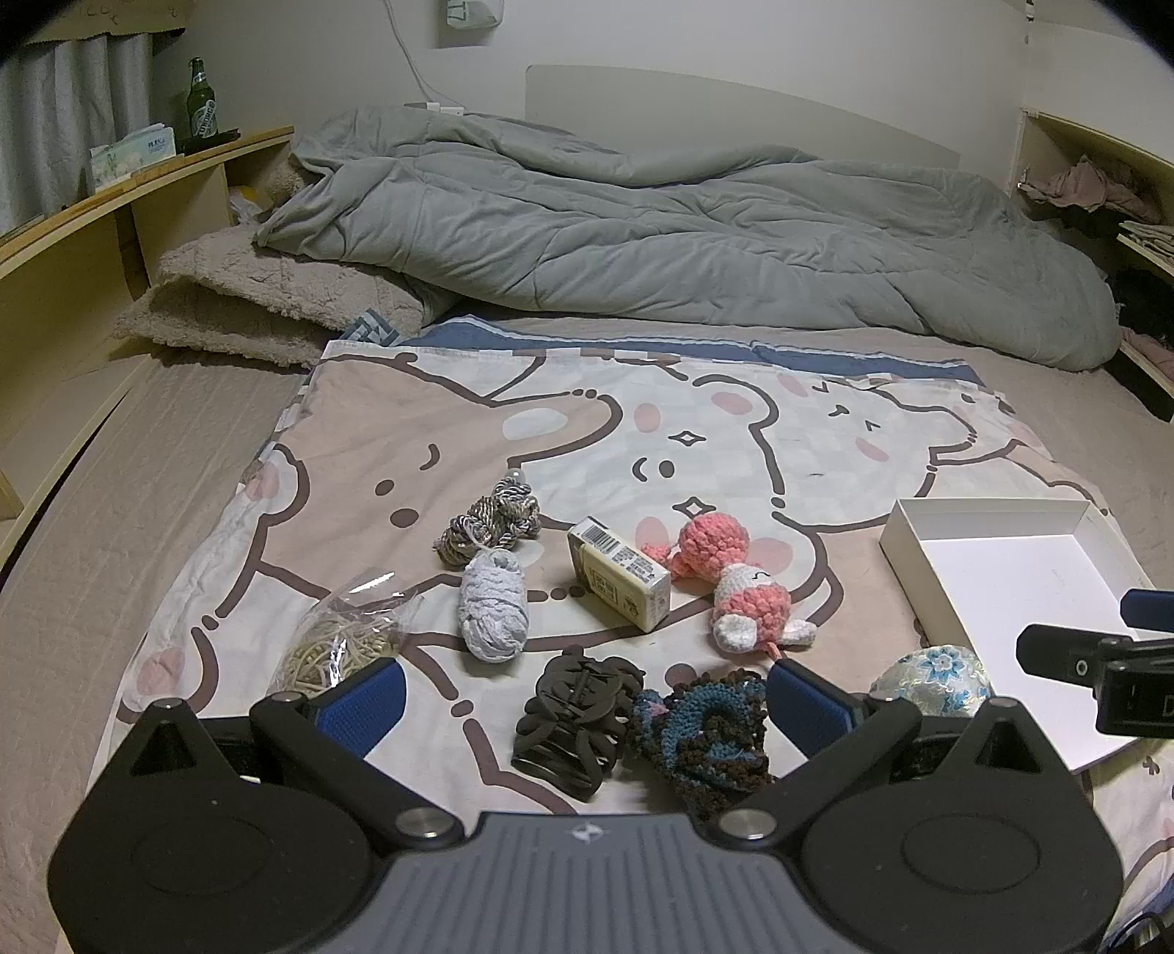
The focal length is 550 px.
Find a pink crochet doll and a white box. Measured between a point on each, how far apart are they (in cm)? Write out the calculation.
Pink crochet doll: at (752, 607), depth ≈ 34.2 cm
White box: at (980, 568), depth ≈ 42.5 cm
Difference in the image plane ≈ 26.9 cm
Depth difference = 42.5 − 34.2 = 8.3 cm
Straight-line distance = √(difference in the image plane² + depth difference²) = √(26.9² + 8.3²) = 28.2 cm
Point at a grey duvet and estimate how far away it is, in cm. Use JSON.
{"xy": [507, 213], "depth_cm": 71.8}
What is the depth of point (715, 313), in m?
0.785
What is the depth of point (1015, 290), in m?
0.823
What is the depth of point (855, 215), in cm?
90.7
